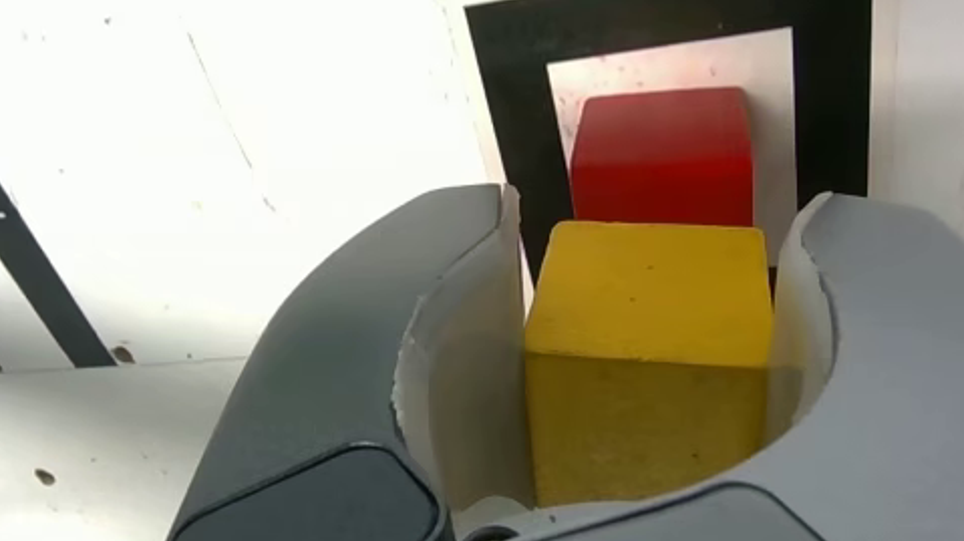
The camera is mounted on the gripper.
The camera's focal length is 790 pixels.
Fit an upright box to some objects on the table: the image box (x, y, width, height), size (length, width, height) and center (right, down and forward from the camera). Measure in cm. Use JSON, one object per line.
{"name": "red cube", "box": [570, 88, 183, 139], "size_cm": [3.9, 1.7, 4.1], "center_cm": [4.4, -3.0, 18.9]}

